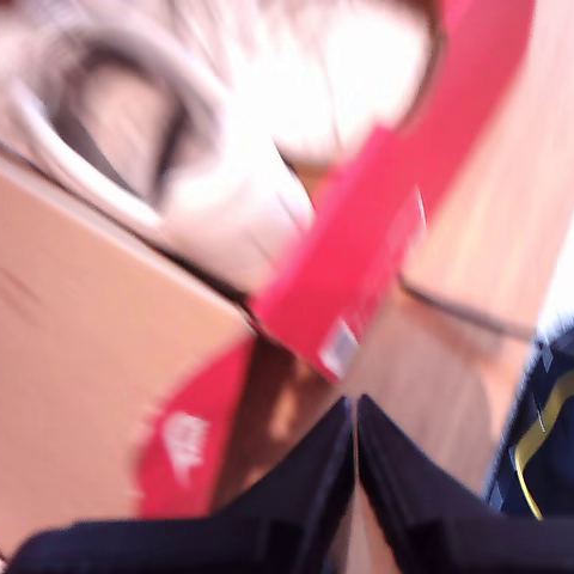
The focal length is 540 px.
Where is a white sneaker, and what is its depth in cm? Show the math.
Position in the image: (230, 206)
Opposite edges: (89, 200), (188, 55)
Span in the image = sqrt((188 - 89)^2 + (200 - 55)^2) = 176 px
Actual span ≈ 7.4 cm
Depth = focal length * actual span / span in the image = 540 * 7.4 / 176 = 22.7 cm
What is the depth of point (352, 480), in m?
0.116
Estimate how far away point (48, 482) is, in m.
0.250
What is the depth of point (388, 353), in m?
0.282
